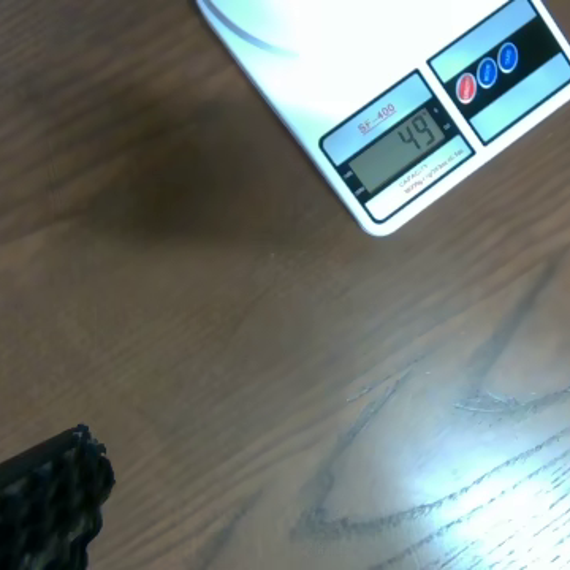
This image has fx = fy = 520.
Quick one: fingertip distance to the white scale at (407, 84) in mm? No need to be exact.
228

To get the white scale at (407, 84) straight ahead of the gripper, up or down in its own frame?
up

